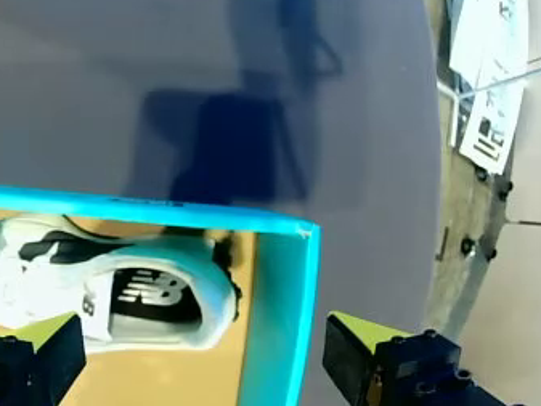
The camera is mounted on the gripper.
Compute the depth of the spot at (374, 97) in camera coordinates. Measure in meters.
~0.374 m
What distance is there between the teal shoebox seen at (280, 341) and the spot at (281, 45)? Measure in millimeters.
~293 mm
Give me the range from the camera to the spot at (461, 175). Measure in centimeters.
~134.7 cm
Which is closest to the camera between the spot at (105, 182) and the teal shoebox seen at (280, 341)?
The teal shoebox seen at (280, 341)
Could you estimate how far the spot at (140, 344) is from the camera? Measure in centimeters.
~22.4 cm
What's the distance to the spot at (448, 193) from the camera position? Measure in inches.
~52.3 in
